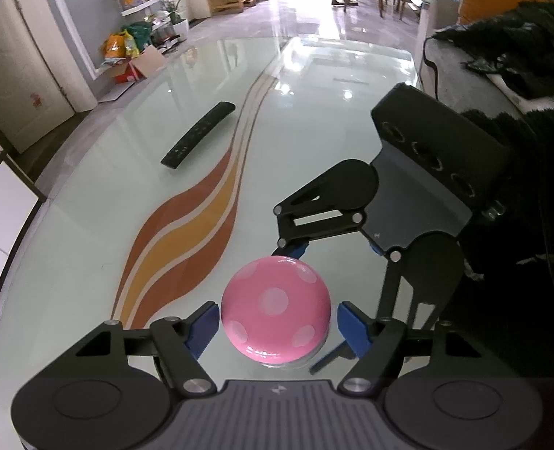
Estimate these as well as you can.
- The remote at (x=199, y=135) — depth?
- 416mm
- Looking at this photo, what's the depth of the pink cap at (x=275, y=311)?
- 128mm
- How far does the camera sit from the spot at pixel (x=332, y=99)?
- 464mm
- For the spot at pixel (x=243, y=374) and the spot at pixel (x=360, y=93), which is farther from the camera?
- the spot at pixel (x=360, y=93)
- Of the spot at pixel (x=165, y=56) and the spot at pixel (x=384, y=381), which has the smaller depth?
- the spot at pixel (x=384, y=381)
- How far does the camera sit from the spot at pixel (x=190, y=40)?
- 2144mm
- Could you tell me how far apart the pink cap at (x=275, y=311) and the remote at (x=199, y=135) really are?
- 366mm
